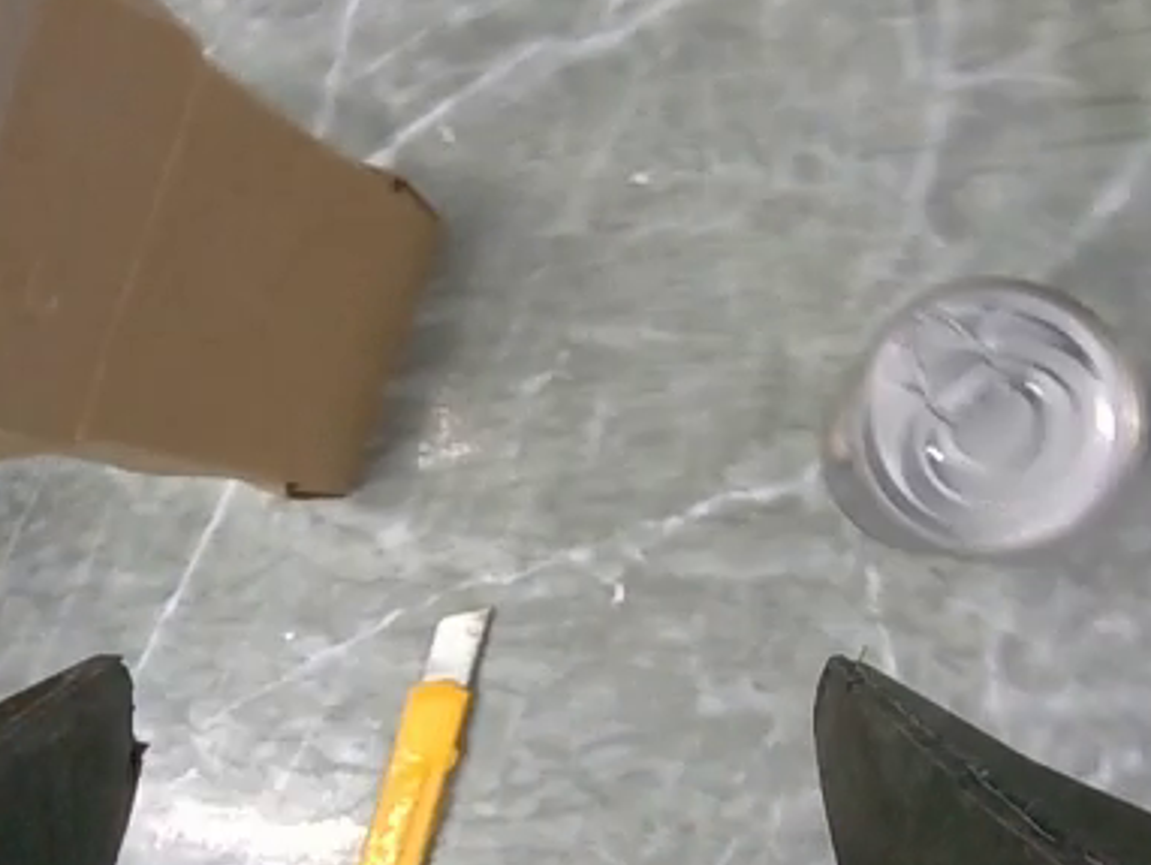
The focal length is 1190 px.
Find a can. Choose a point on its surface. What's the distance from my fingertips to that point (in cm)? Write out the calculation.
Where the fingertips would meet: at (471, 689), depth ~ 14.9 cm
Can: at (989, 426), depth ~ 31.5 cm
Ahead = object depth - fingertip depth = 31.5 - 14.9 = 16.6 cm
Right of the fingertips ~ 13.2 cm
Down from the fingertips ~ -4.9 cm
Total distance = sqrt(ahead**2 + right**2 + down**2) = sqrt(16.6**2 + 13.2**2 + (-4.9)**2) = 21.8 cm
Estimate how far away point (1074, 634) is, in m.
0.411
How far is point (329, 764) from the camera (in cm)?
46.0
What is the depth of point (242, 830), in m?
0.467
